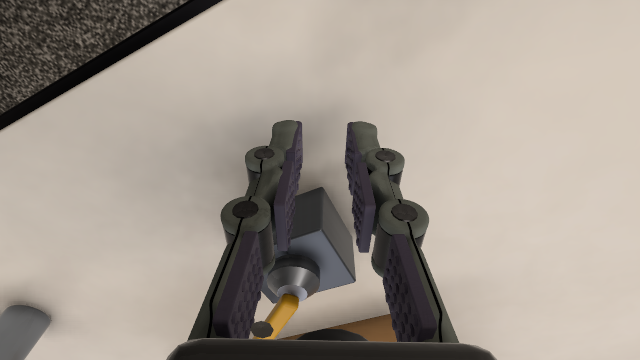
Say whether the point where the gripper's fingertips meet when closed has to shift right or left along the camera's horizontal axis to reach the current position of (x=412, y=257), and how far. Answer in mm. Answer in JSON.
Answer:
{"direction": "right", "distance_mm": 22}

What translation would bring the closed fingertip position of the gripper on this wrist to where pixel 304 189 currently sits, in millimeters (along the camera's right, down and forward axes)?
(-13, 15, 98)

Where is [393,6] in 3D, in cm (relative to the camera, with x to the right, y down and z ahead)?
(3.8, -9.0, 16.5)

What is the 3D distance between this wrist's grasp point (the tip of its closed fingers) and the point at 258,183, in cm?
3.8

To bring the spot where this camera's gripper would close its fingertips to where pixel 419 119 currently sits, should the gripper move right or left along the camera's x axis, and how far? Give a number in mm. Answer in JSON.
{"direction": "right", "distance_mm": 61}

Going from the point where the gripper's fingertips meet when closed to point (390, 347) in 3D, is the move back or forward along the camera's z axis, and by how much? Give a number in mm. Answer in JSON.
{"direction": "back", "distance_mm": 110}

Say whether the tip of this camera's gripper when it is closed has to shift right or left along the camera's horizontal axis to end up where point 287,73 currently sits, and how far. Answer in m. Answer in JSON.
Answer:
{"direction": "left", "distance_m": 0.021}

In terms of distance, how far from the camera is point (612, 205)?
0.241 meters

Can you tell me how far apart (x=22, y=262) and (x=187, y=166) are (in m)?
0.211

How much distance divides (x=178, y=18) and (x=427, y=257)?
0.267 meters

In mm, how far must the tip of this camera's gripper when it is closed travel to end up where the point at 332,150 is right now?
79

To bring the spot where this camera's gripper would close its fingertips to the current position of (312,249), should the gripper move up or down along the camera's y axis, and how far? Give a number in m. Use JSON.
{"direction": "down", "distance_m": 0.053}

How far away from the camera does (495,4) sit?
16.4cm

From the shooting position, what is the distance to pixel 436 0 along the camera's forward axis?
0.536 feet

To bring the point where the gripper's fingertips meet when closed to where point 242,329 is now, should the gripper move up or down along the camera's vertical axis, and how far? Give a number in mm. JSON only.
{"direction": "down", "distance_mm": 45}

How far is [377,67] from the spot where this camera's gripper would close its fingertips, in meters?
0.079

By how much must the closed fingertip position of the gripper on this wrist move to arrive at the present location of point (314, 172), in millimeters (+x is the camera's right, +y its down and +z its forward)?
(-6, 2, 89)

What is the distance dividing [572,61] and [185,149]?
0.242 meters

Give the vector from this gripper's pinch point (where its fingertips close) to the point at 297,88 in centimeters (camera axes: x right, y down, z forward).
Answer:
(-1.5, -4.7, 5.3)

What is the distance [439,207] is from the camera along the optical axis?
0.246 metres
